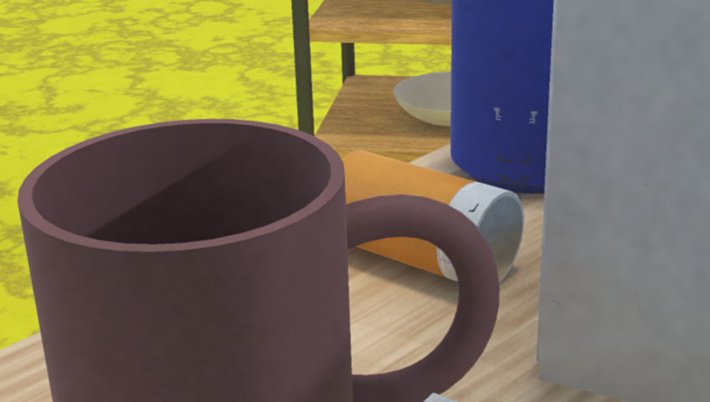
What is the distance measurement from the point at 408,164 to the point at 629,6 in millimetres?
127

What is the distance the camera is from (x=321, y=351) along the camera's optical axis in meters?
0.239

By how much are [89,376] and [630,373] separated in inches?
5.79

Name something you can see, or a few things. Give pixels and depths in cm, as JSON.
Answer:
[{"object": "mug", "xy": [231, 288], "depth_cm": 21.7}]

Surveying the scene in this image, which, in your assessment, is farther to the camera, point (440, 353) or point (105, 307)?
point (440, 353)

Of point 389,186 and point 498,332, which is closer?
point 498,332

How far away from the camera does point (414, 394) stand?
269mm

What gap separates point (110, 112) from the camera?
8.028 feet

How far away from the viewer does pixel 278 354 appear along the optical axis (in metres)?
0.228

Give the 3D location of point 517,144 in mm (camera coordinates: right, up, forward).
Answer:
(61, 21, 410)

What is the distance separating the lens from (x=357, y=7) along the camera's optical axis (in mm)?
1400

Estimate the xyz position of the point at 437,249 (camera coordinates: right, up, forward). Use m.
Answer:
(0.026, -0.016, 0.349)

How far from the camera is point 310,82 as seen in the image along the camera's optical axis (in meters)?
1.339

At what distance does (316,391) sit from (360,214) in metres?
0.040

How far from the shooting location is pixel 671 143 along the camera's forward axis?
266 millimetres

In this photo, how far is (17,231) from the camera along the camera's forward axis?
191.8 cm

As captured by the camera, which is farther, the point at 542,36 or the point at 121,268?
the point at 542,36
